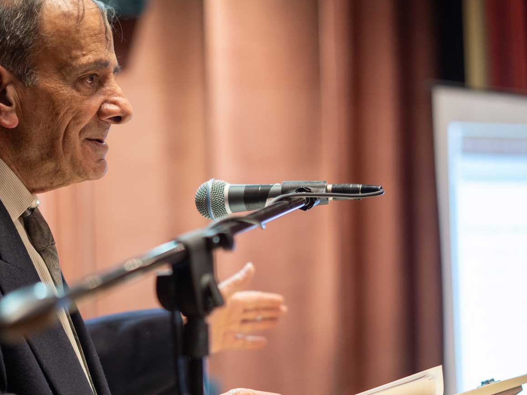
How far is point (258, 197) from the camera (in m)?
1.30
